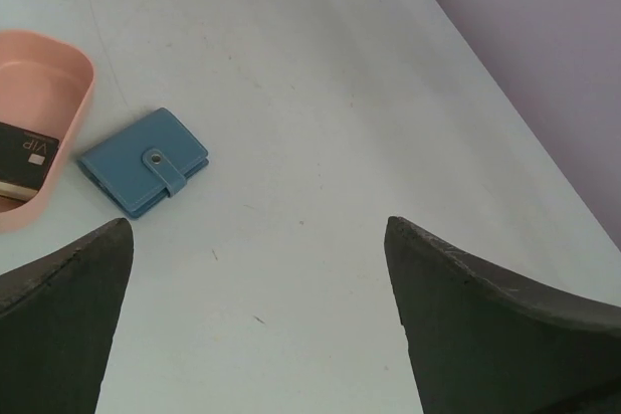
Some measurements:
In a left-right mirrored copy of this photo, which side shows the pink tray @ (21, 82), left or right?
a: right
b: left
a
Suppose the blue card holder @ (140, 165) moved straight down the image without any sideways drift. Would it end up in the left half of the frame?
a: no
b: yes
b
